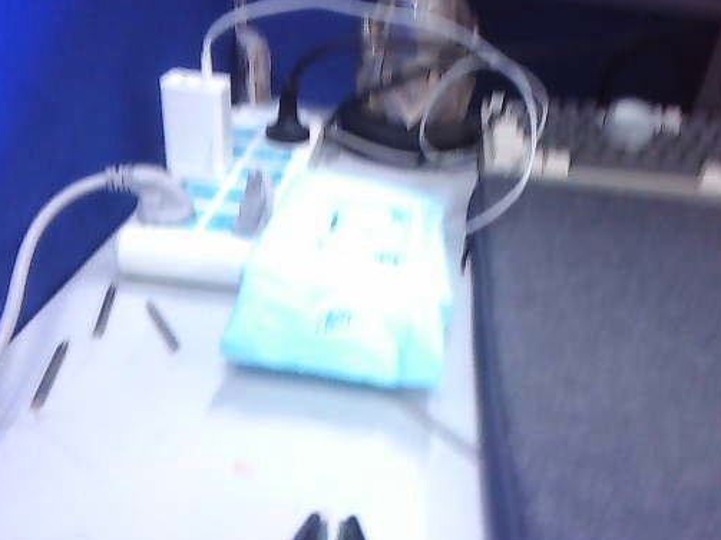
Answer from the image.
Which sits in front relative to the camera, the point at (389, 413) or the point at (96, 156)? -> point at (389, 413)
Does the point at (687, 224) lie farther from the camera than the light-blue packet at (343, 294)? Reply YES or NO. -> YES
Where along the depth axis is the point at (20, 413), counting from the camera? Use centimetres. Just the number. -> 33.0
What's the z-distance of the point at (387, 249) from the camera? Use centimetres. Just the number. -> 39.0
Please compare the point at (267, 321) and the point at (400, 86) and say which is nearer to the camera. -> point at (267, 321)
